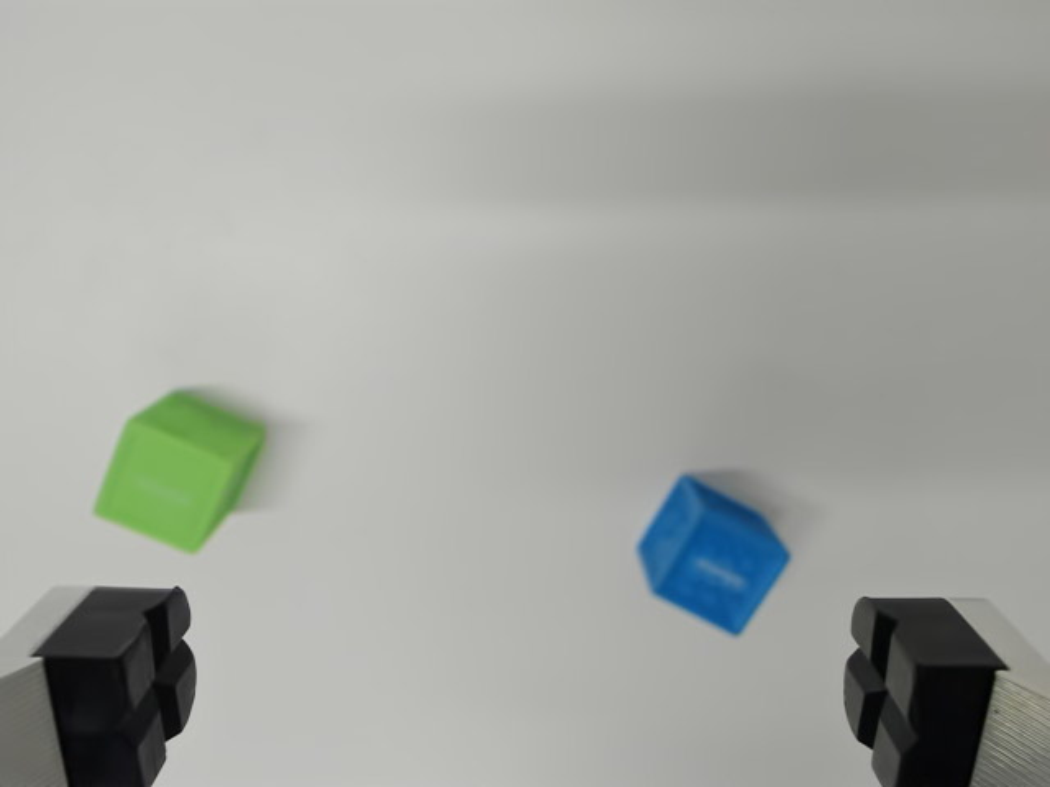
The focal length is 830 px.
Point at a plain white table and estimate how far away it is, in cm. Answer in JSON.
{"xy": [525, 213], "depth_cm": 43.0}
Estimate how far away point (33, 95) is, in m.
0.412
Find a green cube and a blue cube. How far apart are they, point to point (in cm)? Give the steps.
Green cube: at (178, 468), depth ≈ 40.2 cm
Blue cube: at (712, 553), depth ≈ 42.5 cm
Gap across the image ≈ 26.6 cm
Depth gap = 42.5 - 40.2 = 2.3 cm
Straight-line distance = sqrt(gap across the image^2 + depth gap^2) = sqrt(26.6^2 + 2.3^2) = 26.7 cm
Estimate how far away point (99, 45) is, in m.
0.407
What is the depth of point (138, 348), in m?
0.446
